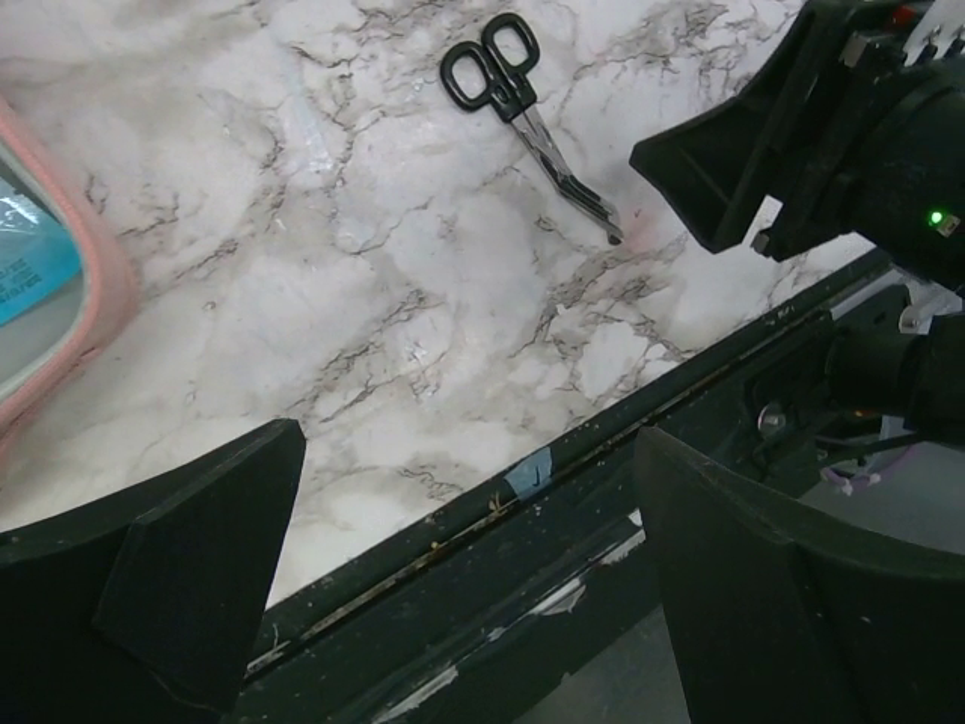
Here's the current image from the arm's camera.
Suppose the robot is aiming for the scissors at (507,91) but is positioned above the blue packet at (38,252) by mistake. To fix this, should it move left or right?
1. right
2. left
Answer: 1. right
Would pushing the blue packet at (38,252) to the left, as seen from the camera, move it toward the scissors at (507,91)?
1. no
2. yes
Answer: 1. no
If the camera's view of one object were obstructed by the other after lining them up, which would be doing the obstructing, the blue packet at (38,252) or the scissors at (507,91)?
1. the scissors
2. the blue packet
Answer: 2. the blue packet
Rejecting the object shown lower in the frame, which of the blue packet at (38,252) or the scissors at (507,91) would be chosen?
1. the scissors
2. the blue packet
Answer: 1. the scissors
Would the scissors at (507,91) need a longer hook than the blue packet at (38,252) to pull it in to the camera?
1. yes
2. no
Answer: 1. yes
